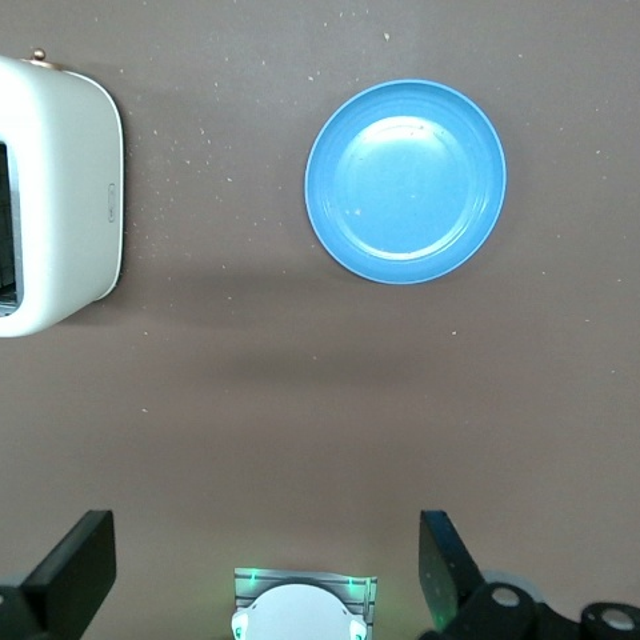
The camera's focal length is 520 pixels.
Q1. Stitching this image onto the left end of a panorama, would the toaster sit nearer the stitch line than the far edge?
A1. No.

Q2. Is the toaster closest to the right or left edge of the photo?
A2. Left.

